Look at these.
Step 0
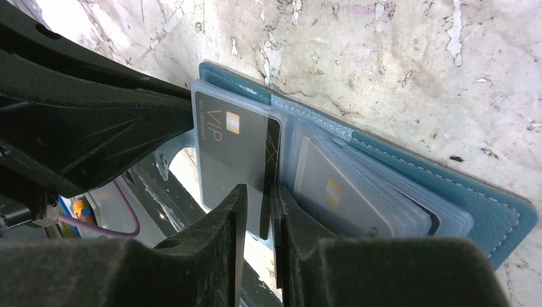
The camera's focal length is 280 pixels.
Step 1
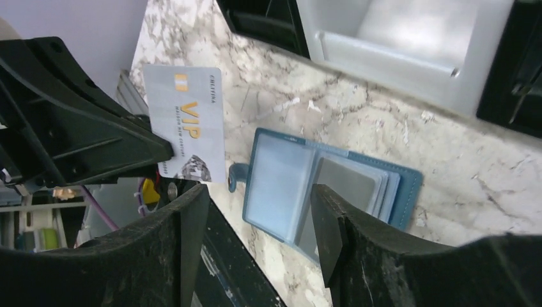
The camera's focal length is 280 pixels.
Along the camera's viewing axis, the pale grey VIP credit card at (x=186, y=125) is 0.19 m out.
